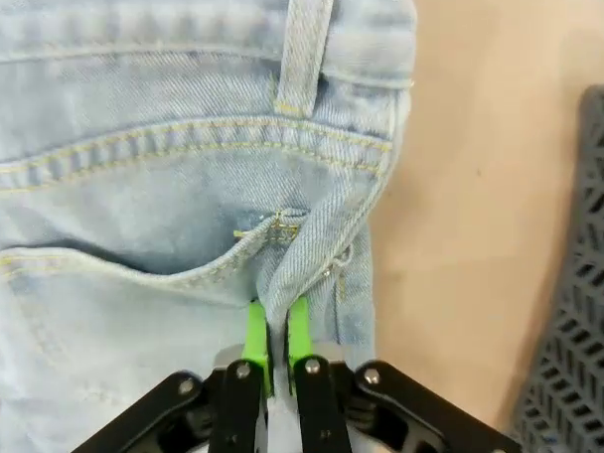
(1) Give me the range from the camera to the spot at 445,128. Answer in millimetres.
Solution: 145 millimetres
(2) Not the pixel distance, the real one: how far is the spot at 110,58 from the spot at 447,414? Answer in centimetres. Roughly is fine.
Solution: 14 centimetres
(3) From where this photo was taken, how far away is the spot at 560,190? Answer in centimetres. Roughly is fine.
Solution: 16 centimetres
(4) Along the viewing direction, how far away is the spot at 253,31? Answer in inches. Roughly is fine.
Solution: 4 inches
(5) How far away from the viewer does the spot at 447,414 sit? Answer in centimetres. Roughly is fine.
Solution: 8 centimetres
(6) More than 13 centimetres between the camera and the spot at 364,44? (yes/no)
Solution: No
